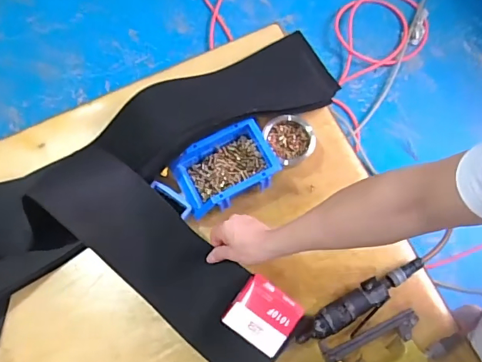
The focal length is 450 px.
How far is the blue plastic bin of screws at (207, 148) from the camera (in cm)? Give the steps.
Edges: (151, 187), (261, 131)
Physical span across the line of sight: about 24.0 cm
Span in pixels = sqrt((261 - 151)^2 + (187 - 131)^2) = 123 px
Depth = focal length * physical span / span in pixels = 450 * 24.0 / 123 = 87.8 cm
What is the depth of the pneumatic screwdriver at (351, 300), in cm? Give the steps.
Edges: (296, 341), (422, 262)
Physical span across the line of sight: about 26.8 cm
Span in pixels = sqrt((422 - 296)^2 + (341 - 262)^2) = 149 px
Depth = focal length * physical span / span in pixels = 450 * 26.8 / 149 = 80.9 cm
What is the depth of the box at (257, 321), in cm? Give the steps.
Edges: (237, 295), (289, 334)
Physical span across the line of sight: about 10.9 cm
Span in pixels = sqrt((289 - 237)^2 + (334 - 295)^2) = 65 px
Depth = focal length * physical span / span in pixels = 450 * 10.9 / 65 = 75.5 cm
